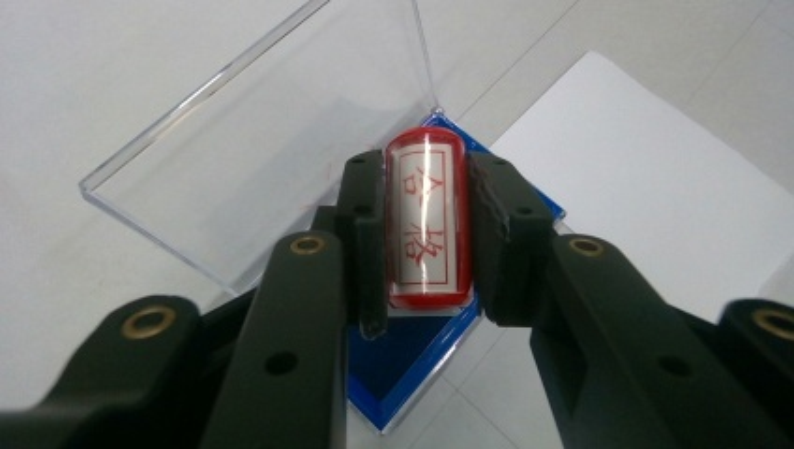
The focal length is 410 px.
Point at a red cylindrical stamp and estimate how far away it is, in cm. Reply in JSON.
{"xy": [426, 154], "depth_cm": 10.5}
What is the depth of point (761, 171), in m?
0.23
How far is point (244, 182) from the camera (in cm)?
21.1
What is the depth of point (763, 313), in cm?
6.4
